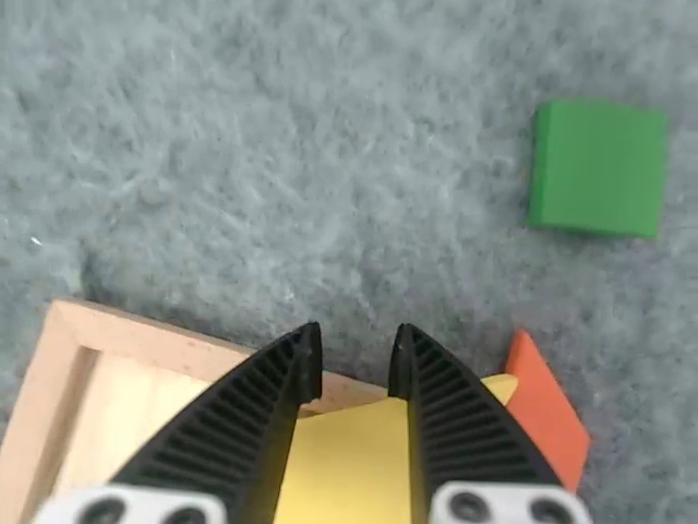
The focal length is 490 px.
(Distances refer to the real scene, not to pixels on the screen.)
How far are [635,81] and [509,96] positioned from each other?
40 millimetres

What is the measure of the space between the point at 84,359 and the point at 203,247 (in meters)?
0.041

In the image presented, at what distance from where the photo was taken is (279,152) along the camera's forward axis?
0.452 feet

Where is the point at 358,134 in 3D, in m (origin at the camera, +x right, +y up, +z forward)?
(0.000, 0.036, 0.140)

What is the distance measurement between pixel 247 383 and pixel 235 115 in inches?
2.96

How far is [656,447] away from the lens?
14.9 centimetres

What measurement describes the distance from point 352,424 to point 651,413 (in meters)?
0.093

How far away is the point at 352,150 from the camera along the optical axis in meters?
0.140

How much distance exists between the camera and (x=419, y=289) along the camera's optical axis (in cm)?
14.2

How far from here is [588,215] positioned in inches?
5.46

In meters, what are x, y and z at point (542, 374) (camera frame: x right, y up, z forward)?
(0.051, -0.032, 0.139)

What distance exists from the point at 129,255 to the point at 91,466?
0.187ft

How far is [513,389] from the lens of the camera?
13.7cm

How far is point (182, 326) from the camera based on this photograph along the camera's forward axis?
0.442 feet

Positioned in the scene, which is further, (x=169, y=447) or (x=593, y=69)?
(x=593, y=69)

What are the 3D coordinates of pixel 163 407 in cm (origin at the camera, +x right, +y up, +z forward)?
(-5.3, -3.9, 13.2)

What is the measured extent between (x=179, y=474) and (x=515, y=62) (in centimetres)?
13.7

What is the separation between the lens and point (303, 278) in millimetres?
138

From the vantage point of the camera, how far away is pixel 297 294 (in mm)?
138

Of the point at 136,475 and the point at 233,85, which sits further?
the point at 233,85

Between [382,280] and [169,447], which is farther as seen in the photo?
[382,280]
